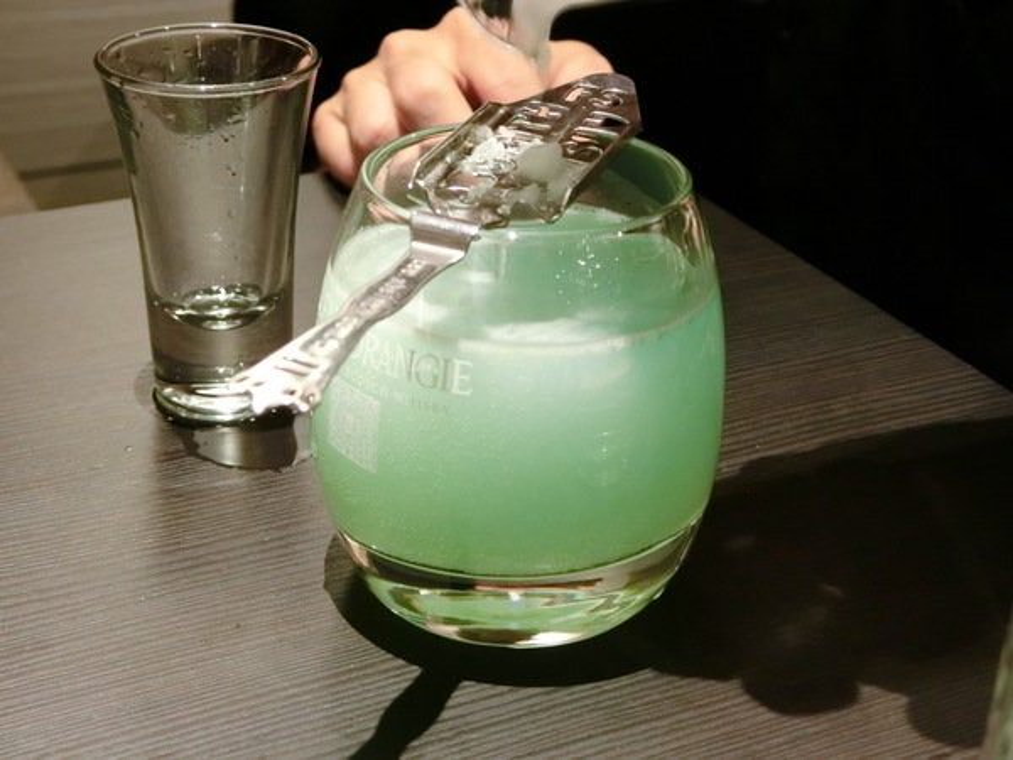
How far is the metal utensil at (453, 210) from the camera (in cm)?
33.3
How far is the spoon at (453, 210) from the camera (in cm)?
33.3
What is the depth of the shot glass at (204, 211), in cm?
44.8
